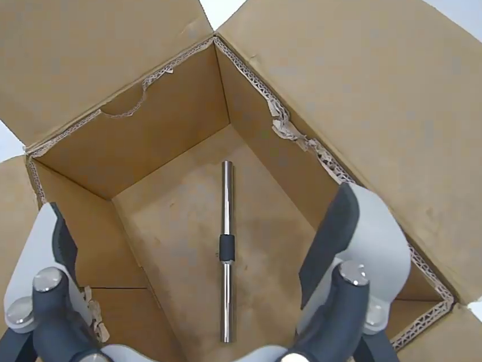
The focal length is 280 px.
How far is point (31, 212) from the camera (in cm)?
24.2
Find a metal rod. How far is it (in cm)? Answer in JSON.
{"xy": [226, 238], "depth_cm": 34.0}
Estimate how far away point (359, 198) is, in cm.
8.9
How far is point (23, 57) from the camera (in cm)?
24.0
